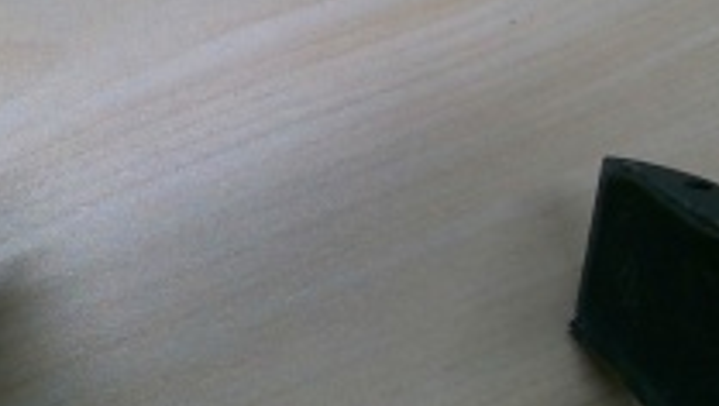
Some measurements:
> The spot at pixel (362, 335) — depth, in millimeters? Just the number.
111
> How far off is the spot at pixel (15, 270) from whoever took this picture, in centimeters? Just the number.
10.4
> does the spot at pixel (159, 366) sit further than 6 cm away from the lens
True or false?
True
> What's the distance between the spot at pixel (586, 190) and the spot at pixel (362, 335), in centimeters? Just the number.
4.4
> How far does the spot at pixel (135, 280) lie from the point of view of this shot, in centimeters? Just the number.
10.7
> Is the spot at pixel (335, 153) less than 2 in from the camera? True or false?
False
